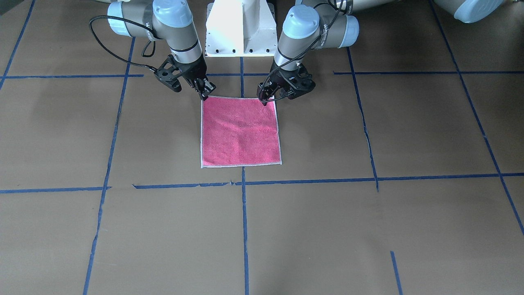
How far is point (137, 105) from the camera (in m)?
0.926
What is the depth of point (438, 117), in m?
0.963
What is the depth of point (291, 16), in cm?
63.8
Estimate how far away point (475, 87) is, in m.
1.020
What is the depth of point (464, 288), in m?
0.747
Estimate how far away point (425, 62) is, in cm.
106.3
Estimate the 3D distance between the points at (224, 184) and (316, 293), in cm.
38.0
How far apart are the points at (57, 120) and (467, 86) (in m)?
1.397
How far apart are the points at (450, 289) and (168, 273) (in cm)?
73.9
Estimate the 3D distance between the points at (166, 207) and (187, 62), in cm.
40.1
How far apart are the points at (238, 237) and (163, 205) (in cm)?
23.4
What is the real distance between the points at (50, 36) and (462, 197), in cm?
149.1
